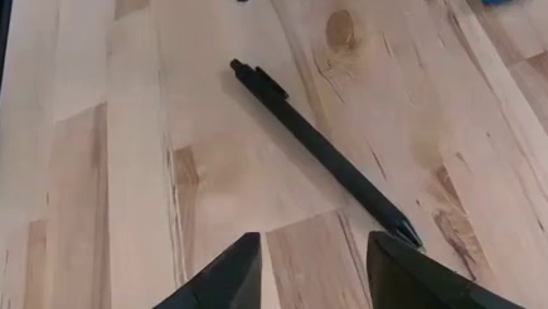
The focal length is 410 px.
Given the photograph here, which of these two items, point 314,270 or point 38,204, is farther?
point 38,204

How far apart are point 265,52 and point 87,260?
0.505 ft

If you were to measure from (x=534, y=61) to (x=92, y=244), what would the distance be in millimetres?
243

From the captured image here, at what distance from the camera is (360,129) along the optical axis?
0.203m

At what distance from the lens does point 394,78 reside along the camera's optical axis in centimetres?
20.9

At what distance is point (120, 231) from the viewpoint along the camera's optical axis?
0.222m

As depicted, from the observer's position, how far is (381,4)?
233 mm

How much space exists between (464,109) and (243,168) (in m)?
0.111

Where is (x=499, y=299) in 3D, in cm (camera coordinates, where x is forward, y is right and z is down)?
(6.6, 3.8, 2.4)

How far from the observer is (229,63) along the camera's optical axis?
25.0 centimetres

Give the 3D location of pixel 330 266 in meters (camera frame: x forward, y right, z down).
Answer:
(0.179, 0.025, 0.050)

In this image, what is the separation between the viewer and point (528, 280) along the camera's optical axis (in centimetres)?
15.2

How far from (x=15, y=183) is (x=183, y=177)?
0.124 meters

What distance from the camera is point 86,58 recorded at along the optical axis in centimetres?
29.6

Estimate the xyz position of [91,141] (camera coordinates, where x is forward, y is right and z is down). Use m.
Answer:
(0.259, -0.115, -0.008)

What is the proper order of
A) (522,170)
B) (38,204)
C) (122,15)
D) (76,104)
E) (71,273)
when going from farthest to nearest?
(122,15), (76,104), (38,204), (71,273), (522,170)

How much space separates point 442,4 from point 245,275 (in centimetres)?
20.0

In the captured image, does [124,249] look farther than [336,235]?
Yes

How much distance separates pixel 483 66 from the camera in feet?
0.646

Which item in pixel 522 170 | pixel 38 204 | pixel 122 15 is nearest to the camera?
pixel 522 170

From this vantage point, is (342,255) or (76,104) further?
(76,104)

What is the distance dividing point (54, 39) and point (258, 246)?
297 millimetres

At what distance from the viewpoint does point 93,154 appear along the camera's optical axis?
25.3 centimetres
